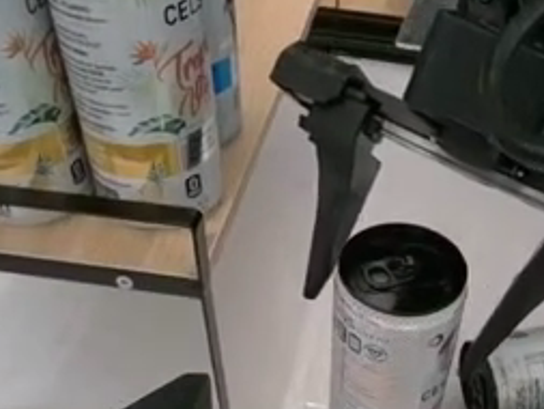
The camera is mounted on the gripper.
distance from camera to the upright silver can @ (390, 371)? From where the picture was taken, the upright silver can @ (390, 371) is about 11 in away.
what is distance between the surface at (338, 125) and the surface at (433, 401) Going straight from the surface at (338, 125) to the surface at (433, 401) covers 5 in.
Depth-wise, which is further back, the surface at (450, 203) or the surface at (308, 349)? Of the surface at (450, 203) and the surface at (308, 349), the one sitting further away is the surface at (450, 203).
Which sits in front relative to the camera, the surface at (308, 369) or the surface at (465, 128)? Of the surface at (308, 369) and the surface at (465, 128), the shallower in depth is the surface at (465, 128).
